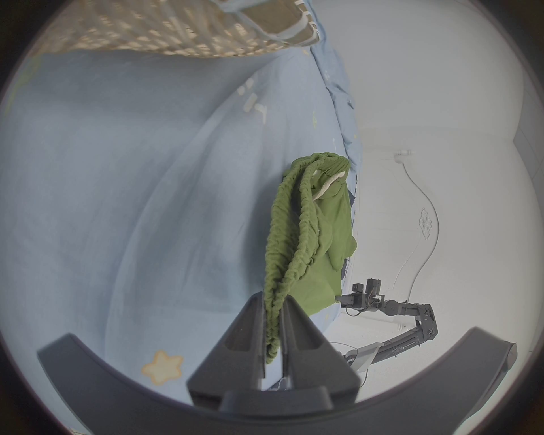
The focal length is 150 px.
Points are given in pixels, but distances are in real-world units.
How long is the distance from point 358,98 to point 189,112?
1835 mm

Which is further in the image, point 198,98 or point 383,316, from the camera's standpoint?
point 383,316

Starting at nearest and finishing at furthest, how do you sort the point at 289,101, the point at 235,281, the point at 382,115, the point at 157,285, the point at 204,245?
the point at 157,285
the point at 204,245
the point at 235,281
the point at 289,101
the point at 382,115

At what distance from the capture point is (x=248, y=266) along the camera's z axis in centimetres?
13.9

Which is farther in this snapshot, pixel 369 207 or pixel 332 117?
pixel 369 207

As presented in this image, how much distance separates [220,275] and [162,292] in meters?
0.05

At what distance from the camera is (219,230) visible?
111 mm

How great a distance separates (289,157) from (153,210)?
0.571 ft

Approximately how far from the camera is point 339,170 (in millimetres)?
176

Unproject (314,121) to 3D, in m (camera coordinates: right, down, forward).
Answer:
(0.092, -0.211, 0.281)

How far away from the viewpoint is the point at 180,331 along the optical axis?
80 mm

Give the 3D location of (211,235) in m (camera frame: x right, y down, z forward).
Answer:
(-0.045, 0.013, 0.105)

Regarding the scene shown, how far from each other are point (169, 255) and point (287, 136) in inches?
7.56

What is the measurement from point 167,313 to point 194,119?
13.3 centimetres

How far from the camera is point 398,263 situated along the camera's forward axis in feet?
2.46

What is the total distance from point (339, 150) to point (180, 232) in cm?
62.6

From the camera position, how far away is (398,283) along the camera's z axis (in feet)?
2.31

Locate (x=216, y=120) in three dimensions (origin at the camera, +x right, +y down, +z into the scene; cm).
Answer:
(-4.3, -7.4, 9.6)

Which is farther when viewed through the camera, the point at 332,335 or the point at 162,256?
the point at 332,335

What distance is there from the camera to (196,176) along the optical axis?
9.1 cm

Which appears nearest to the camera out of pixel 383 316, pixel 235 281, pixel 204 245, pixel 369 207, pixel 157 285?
pixel 157 285

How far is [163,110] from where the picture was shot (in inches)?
2.55

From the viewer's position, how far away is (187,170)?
8.5 cm
